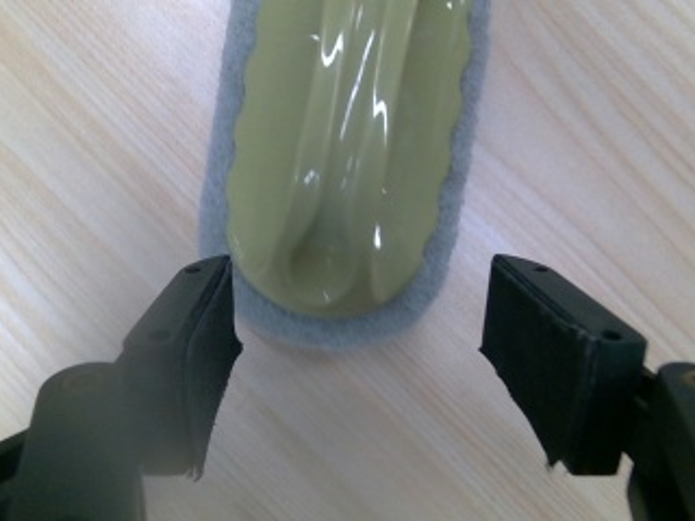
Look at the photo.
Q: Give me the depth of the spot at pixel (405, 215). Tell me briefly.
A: Maybe 13.4 centimeters.
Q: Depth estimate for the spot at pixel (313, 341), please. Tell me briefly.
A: 15.6 centimeters.
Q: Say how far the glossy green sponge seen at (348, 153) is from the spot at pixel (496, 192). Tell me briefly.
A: About 6.8 centimeters.
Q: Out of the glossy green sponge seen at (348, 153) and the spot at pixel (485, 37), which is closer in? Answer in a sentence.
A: That would be the glossy green sponge seen at (348, 153).
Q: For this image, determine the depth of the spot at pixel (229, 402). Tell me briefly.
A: Somewhere near 16.7 centimeters.
